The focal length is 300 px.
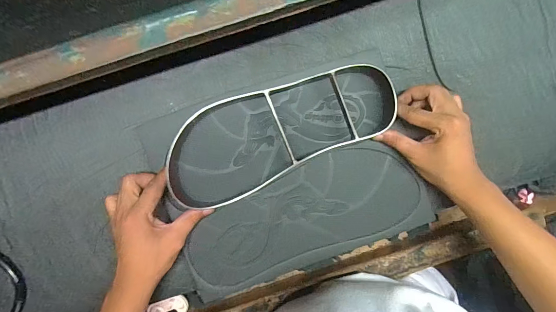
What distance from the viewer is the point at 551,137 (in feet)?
1.33

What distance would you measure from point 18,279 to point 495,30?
27.90 inches

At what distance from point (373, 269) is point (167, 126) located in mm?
352

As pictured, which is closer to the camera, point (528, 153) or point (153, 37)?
point (153, 37)

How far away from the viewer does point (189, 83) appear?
0.39 m

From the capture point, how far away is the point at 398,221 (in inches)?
15.59

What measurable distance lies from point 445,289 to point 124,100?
523 millimetres

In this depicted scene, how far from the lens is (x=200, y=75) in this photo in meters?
0.39

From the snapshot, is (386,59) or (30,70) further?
(386,59)

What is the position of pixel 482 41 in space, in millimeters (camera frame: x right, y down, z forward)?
(269, -151, 395)

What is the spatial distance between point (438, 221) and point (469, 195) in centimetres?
12.7

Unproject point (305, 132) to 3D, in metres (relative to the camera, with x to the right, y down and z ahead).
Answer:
(0.037, -0.030, 0.393)

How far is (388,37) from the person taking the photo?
392mm

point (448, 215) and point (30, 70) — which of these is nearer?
point (30, 70)

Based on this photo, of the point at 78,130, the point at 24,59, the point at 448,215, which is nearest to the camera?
the point at 24,59

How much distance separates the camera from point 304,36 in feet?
1.29

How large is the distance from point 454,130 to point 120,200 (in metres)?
0.40

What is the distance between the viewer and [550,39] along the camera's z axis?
1.285ft

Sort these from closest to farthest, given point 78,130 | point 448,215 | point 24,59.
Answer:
point 24,59 < point 78,130 < point 448,215

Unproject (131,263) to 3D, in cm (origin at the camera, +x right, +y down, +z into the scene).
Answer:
(-16.6, 12.2, 34.1)

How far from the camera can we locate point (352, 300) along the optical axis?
32.8 cm

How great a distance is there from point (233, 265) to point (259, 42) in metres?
0.30

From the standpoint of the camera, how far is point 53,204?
1.305ft
